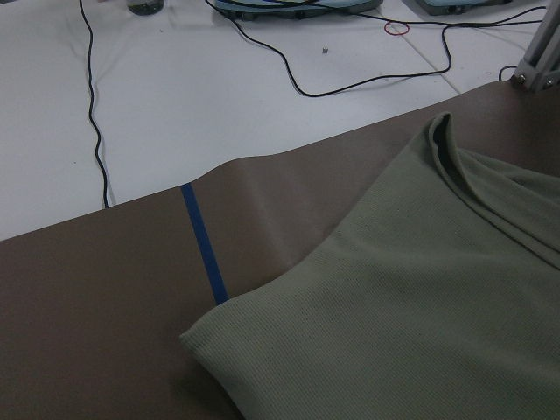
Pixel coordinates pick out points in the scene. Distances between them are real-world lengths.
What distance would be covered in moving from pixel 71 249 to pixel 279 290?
0.588 ft

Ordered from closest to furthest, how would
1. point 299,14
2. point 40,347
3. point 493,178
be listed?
1. point 40,347
2. point 493,178
3. point 299,14

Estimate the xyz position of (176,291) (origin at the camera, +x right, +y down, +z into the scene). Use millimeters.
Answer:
(-82, 63, 321)

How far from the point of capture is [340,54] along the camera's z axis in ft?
2.185

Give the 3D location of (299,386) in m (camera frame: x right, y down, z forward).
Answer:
(0.013, 0.120, 0.281)

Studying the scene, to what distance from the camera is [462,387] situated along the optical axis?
0.926 ft

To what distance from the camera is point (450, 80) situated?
0.627 m

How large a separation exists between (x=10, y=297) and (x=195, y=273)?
0.145m

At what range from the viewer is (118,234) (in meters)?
0.351

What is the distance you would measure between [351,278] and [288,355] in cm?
7.9

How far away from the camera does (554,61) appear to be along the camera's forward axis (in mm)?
418

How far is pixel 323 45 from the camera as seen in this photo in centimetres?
68.0

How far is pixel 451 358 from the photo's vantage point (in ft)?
0.962

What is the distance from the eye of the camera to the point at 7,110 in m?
0.572

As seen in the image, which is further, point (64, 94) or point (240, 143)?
point (64, 94)

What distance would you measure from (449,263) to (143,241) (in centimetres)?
25.7

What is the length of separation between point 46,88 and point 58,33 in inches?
5.61

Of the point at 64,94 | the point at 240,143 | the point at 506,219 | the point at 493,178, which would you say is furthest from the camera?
the point at 64,94

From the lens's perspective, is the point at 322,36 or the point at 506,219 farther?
the point at 322,36

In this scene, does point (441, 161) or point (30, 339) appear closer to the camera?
point (30, 339)

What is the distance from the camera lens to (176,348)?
0.975 ft

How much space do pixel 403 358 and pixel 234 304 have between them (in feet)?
0.425

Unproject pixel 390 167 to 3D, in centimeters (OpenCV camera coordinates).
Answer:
(10.7, -4.3, 39.4)
